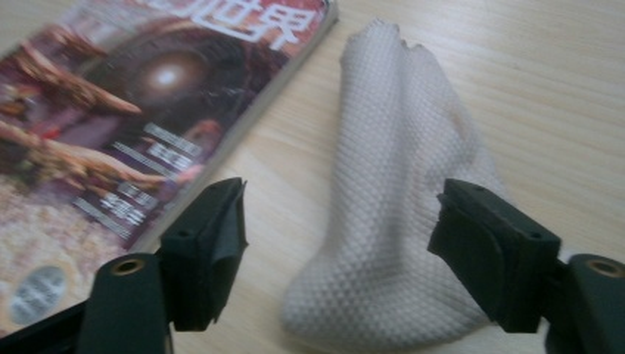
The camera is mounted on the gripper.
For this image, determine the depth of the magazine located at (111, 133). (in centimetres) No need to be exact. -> 18 centimetres
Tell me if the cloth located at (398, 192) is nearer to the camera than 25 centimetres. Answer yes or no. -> yes
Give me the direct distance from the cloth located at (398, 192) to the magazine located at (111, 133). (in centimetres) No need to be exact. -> 16 centimetres
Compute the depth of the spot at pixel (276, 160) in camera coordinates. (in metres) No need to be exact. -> 0.17 metres
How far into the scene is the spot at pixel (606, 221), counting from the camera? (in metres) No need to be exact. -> 0.14 metres
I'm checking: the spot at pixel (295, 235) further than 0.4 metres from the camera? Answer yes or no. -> no
